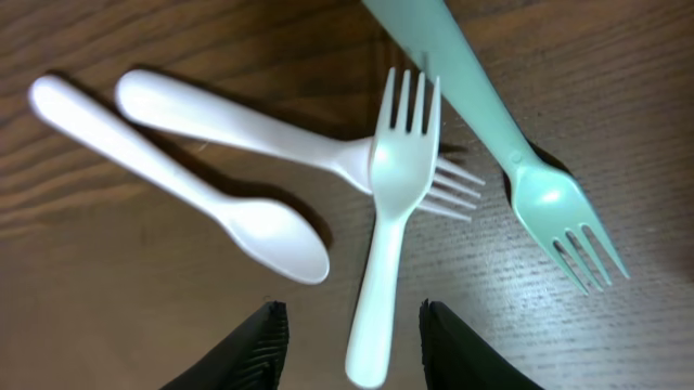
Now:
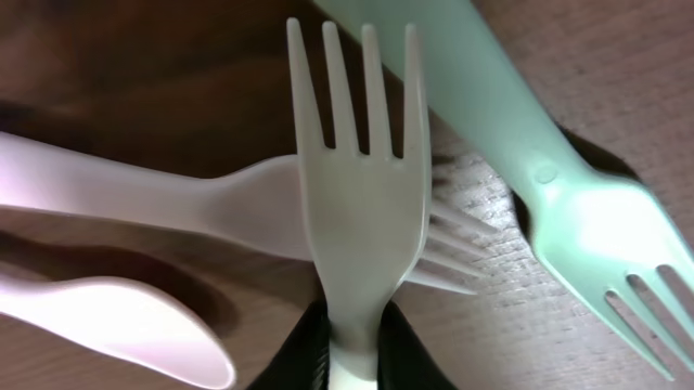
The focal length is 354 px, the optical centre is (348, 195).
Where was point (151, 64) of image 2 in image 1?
[332, 88]
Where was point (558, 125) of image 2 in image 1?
[526, 138]
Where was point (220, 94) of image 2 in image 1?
[361, 106]
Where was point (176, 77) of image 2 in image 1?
[342, 95]
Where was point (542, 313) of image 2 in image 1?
[520, 259]
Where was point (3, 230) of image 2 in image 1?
[216, 167]
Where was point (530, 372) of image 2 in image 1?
[512, 306]
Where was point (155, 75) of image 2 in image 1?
[332, 93]
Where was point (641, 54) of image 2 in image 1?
[567, 109]
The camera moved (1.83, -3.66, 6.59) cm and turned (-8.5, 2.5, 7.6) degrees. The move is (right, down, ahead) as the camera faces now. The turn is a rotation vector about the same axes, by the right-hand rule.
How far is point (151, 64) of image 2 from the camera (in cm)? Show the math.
In image 1: (332, 88)
Lens distortion: small
With the camera's turn undone = (332, 88) rotated by (8.5, -2.5, -7.6) degrees = (297, 32)
Parallax in x = 297 - 151 = 146 px
Pixels from centre = 297 - 348 = -51 px
Depth = (focal length * move right - pixels from centre * move ahead) / parallax = (354 * 1.83 - (-51) * 6.59) / 146 = (647.82 - (-336.09)) / 146 = 983.91 / 146 = 6.7 cm
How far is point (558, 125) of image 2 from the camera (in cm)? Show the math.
In image 1: (526, 138)
Lens distortion: small
With the camera's turn undone = (526, 138) rotated by (8.5, -2.5, -7.6) degrees = (501, 61)
Parallax in y = 61 - 125 = -64 px
Pixels from centre = 61 - 195 = -134 px
Depth = (focal length * move down - pixels from centre * move ahead) / parallax = (354 * (-3.66) - (-134) * 6.59) / (-64) = (-1295.64 - (-883.06)) / (-64) = -412.58 / (-64) = 6.4 cm
